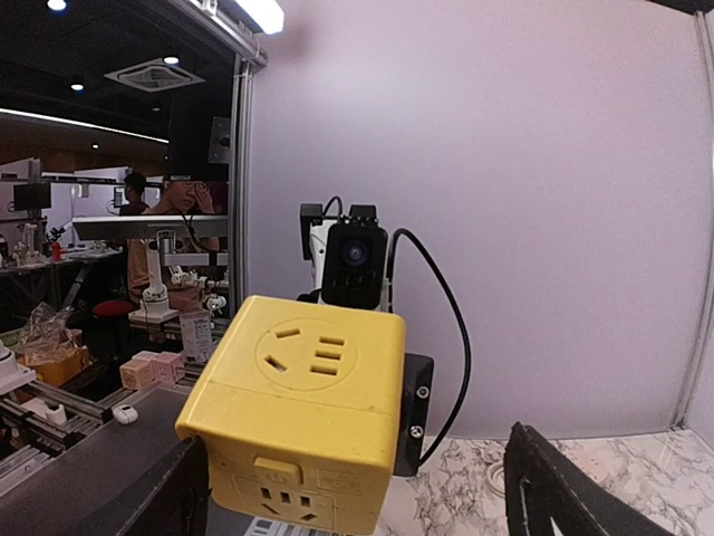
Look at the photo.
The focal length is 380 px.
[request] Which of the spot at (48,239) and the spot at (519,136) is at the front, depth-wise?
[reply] spot at (519,136)
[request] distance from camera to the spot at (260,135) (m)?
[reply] 0.73
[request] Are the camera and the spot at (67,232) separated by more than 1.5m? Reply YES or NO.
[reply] YES
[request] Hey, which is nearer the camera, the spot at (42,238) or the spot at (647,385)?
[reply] spot at (647,385)
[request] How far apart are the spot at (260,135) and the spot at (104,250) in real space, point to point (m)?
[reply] 3.35
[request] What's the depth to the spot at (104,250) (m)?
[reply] 3.25
